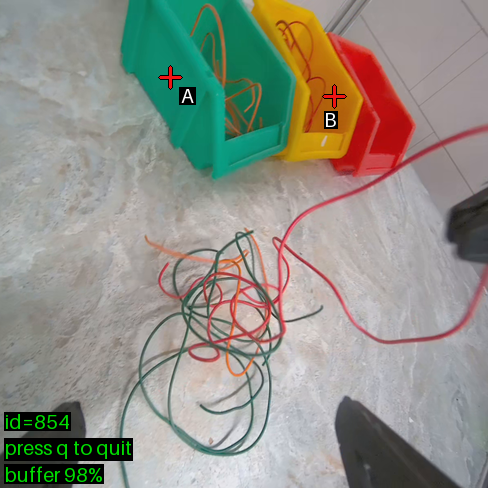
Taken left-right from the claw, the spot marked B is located 16.0 centimetres to the right.
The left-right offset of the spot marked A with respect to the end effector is 3.7 centimetres to the left.
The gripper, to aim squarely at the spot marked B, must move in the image up.
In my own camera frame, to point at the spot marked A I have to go up.
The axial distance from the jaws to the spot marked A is 22.4 centimetres.
